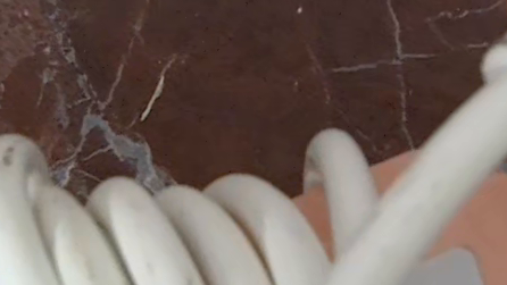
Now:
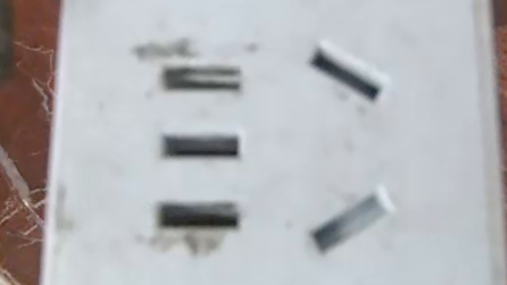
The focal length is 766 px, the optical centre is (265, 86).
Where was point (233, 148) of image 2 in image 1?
moved
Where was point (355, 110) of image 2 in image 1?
moved
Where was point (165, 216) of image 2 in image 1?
moved
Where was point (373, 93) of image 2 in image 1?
moved
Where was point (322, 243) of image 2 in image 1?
moved
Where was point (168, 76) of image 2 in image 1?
moved
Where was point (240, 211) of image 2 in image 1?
moved
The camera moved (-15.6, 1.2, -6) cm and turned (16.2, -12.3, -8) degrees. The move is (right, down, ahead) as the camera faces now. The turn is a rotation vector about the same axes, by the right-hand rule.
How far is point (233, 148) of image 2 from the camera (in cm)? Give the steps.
In image 1: it moved, so can't triangulate
Depth by eye ≈ 7.4 cm
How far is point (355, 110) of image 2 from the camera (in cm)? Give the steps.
In image 1: it moved, so can't triangulate
Depth by eye ≈ 7.5 cm
